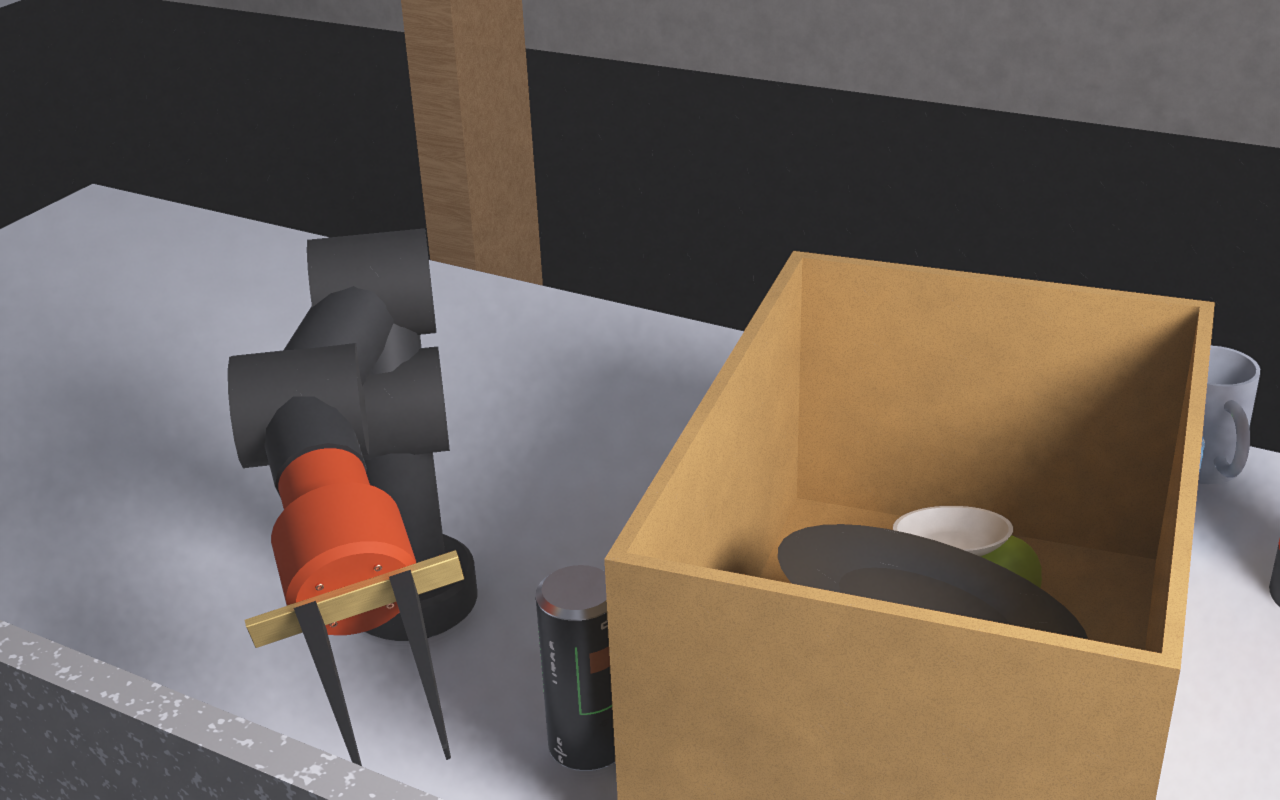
the can @ (576, 667) compared to point (258, 483), nearer ... the can @ (576, 667)
point (918, 303) range from camera ... 1145mm
the bowl @ (958, 527) depth value ... 1130mm
point (730, 773) z distance from camera ... 899mm
